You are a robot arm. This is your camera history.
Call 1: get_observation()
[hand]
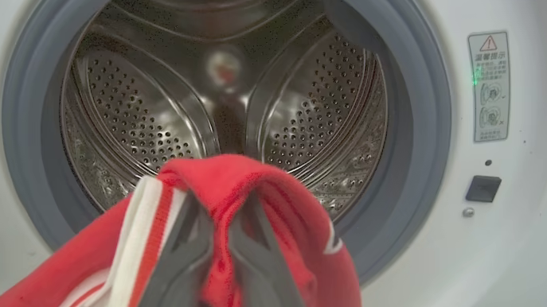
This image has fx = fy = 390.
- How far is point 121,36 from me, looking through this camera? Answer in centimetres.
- approx. 61.6 cm
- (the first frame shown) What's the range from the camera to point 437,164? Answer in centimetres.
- approx. 31.7 cm
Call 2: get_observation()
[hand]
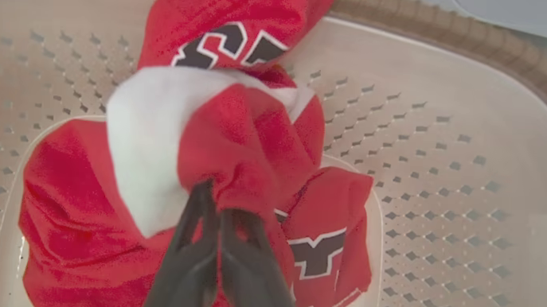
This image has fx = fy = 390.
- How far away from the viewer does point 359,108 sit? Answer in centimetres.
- approx. 20.4 cm
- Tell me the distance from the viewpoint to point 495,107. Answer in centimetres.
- approx. 17.1 cm
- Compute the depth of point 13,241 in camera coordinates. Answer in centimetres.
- approx. 23.6 cm
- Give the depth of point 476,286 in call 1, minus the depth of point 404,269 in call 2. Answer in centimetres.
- 9.5 cm
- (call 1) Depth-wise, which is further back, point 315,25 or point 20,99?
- point 315,25
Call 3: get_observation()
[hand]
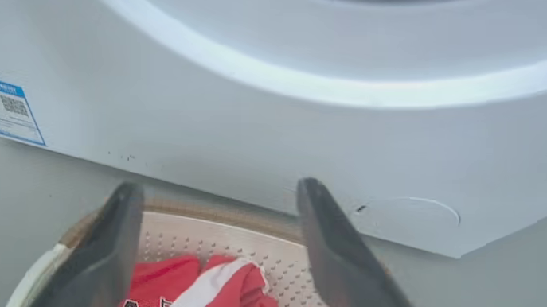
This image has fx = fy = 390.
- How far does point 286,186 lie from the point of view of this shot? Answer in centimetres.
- approx. 43.8 cm
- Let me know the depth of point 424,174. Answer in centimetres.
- approx. 38.2 cm
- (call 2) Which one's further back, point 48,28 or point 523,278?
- point 523,278
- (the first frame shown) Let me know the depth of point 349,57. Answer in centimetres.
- approx. 68.9 cm
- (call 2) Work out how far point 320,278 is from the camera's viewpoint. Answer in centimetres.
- approx. 23.8 cm
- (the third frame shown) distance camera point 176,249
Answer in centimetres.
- approx. 37.3 cm
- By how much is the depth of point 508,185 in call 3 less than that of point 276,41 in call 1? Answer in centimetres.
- 27.6 cm
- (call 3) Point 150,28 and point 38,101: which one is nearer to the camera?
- point 150,28
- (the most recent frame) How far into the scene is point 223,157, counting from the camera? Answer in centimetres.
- approx. 40.8 cm
